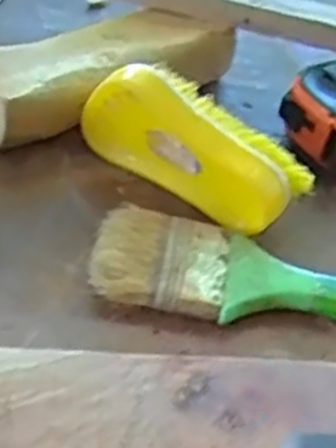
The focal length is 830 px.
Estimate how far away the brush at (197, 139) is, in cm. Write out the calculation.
Edge pixels: (100, 81), (303, 195)
Actual size across the view ≈ 12.8 cm
Size in the image = sqrt((303 - 100)^2 + (195 - 81)^2) = 233 px
Depth = focal length * actual size / size in the image = 830 * 12.8 / 233 = 45.6 cm
